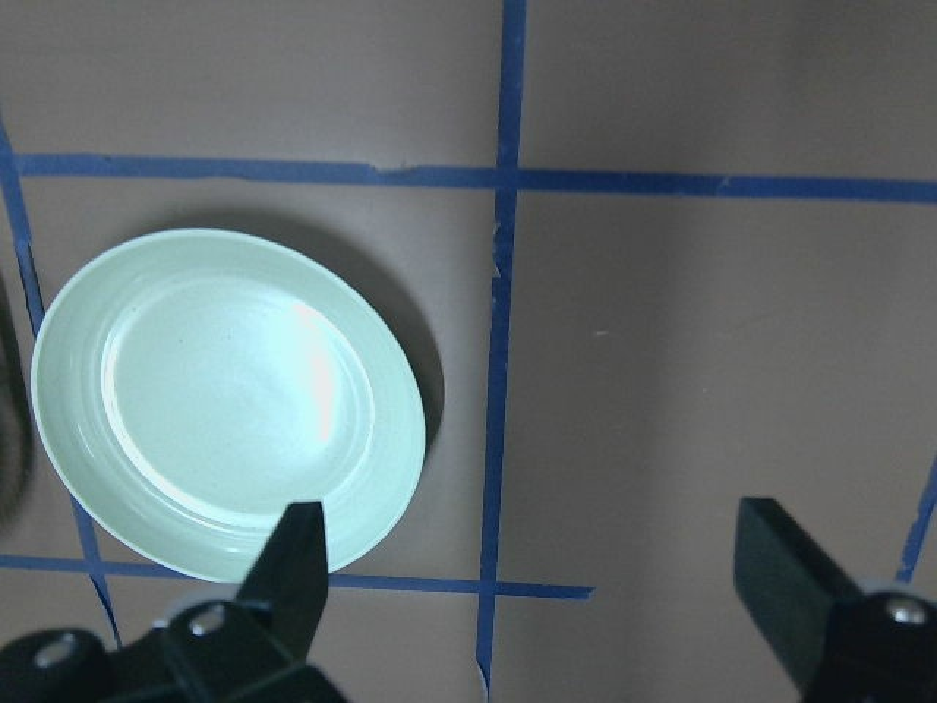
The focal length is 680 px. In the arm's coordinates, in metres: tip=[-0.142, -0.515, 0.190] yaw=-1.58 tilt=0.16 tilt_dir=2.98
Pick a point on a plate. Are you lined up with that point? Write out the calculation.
Plate: pixel (220, 384)
Where the gripper would land: (520, 293)
Gap right in the picture ≈ -0.156 m
Gap up in the picture ≈ -0.046 m
Picture right, in the arm's axes = (cos(yaw), sin(yaw)) = (cos(-1.58), sin(-1.58)) = (-0.009, -1.000)
Picture up, in the arm's axes = (-sin(yaw), cos(yaw)) = (1.000, -0.009)
Move = gap right × picture right + gap up × picture up = -0.156 × (-0.009, -1.000) + (-0.046) × (1.000, -0.009) = (-0.045, 0.156) m
Target = tip + move = (-0.142, -0.515) + (-0.045, 0.156) = (-0.187, -0.359) m
Distance to move = √((-0.045)² + 0.156²) = 0.162 m
Lined up (within 0.02 m)? 0.162 ≥ 0.02, so no
